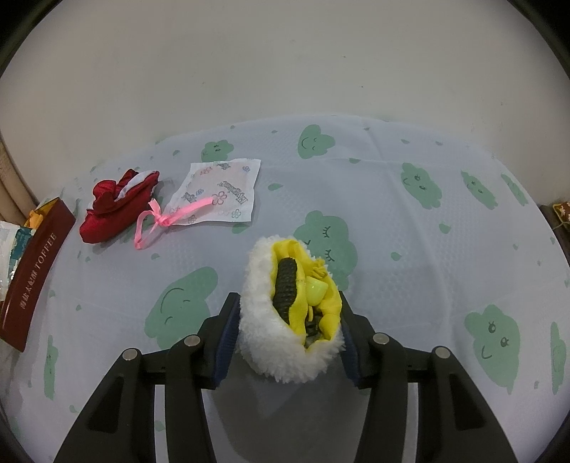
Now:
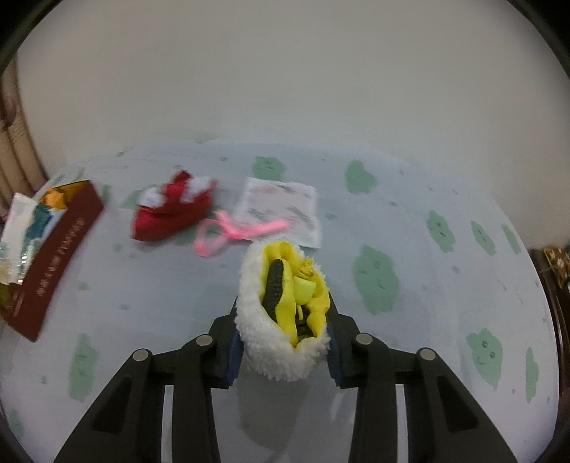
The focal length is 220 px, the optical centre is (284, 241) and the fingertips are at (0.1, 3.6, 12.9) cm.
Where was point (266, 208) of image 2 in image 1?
[198, 189]
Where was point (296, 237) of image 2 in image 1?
[224, 213]
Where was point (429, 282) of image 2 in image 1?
[404, 247]
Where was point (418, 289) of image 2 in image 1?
[387, 257]
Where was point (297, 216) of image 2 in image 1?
[227, 191]
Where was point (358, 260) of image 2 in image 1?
[301, 230]
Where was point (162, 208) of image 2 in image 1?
[101, 208]
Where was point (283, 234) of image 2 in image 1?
[211, 213]
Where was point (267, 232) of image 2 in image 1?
[193, 213]
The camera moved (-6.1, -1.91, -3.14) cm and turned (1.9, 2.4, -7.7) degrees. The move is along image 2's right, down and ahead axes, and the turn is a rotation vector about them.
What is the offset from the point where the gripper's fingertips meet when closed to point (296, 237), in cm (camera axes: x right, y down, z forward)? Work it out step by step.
Match in image 1: (224, 213)
Lens distortion: small
With the camera's turn undone = (224, 213) rotated by (-1.9, -2.4, 7.7) degrees = (218, 212)
Parallax in x = 218 - 296 = -78 px
Pixels from centre = 218 - 284 = -66 px
Depth = (focal length × move right - pixels from centre × move ahead) / parallax = (220 × (-6.1) - (-66) × (-3.14)) / (-78) = (-1342 - 207.24) / (-78) = -1549.24 / (-78) = 19.9 cm
Right of the camera = (x - centre x) × depth / focal length = (296 - 284) × 19.9 / 220 = 1.1 cm
Down from the camera = (y - centre y) × depth / focal length = (237 - 241) × 19.9 / 220 = -0.4 cm
Offset = (right, down, depth) - fingertips = (1.1, -0.4, 19.9) - (0.1, 3.6, 12.9) = (1.0, -4.0, 7.0) cm
If I closed now, would that point be between the fingertips? no
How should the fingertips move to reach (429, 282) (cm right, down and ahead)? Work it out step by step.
Match in image 1: (404, 247)
Lens distortion: too large to triangulate
Estimated depth ≈ 17.5 cm
Right of the camera ≈ 13.9 cm
Down from the camera ≈ 4.0 cm
Offset = (right, down, depth) - fingertips = (13.9, 4.0, 17.5) - (0.1, 3.6, 12.9) = (13.8, 0.4, 4.6) cm
If I closed now, would that point be between the fingertips? no
